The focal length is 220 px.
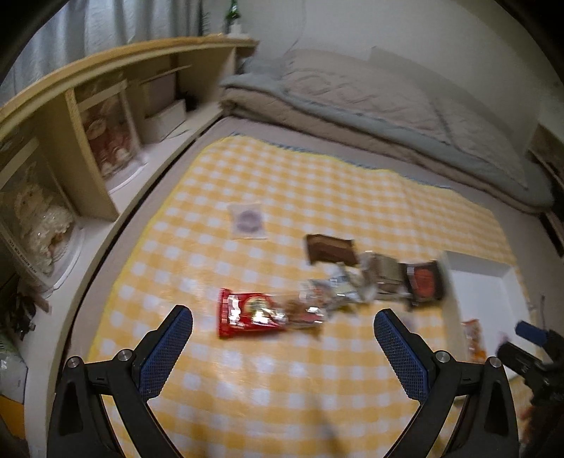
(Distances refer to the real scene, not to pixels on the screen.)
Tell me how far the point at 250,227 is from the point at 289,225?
70mm

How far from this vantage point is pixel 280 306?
0.923ft

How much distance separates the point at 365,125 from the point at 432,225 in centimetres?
41.0

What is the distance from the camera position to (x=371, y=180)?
1.730 ft

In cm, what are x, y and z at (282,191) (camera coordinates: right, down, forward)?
(0.3, -11.7, 45.1)

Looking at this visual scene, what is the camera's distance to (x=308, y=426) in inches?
8.03

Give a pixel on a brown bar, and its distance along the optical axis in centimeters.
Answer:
(330, 248), 36.8 centimeters

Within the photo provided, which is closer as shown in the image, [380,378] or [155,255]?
[380,378]

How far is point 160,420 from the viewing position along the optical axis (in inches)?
6.99

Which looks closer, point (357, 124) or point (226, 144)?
point (226, 144)

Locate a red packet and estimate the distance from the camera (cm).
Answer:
[247, 313], 27.1 cm

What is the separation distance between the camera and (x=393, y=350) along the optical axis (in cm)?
8.5

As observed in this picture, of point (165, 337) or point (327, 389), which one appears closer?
point (165, 337)

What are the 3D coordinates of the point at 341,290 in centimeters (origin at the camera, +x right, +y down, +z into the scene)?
(8.4, 6.0, 30.2)

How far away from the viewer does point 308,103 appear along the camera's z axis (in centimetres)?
61.8

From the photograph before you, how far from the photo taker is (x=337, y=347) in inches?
10.92

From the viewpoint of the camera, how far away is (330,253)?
362 millimetres

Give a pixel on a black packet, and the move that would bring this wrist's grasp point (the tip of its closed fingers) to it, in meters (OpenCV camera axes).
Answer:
(425, 278), offset (0.250, 0.018, 0.196)

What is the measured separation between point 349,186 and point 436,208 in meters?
0.26

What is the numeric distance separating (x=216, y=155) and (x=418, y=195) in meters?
0.53
